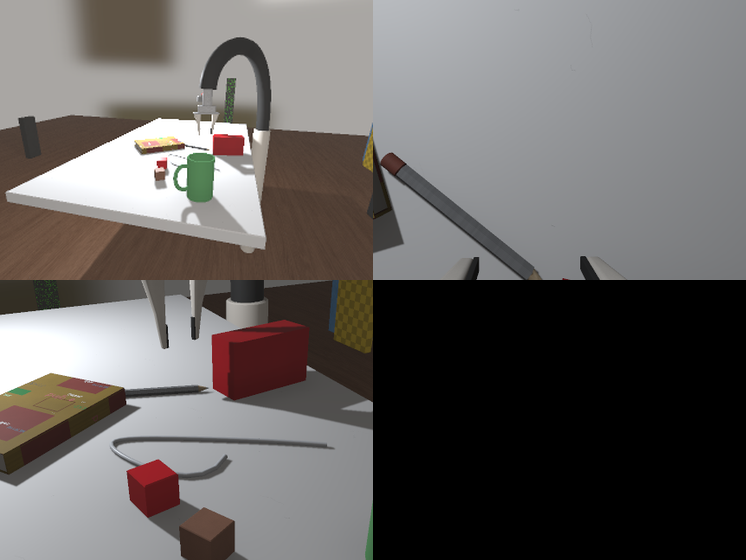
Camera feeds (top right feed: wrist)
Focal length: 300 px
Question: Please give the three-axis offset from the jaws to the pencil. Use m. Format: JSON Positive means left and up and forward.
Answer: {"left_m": 0.040, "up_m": 0.007, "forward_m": 0.051}

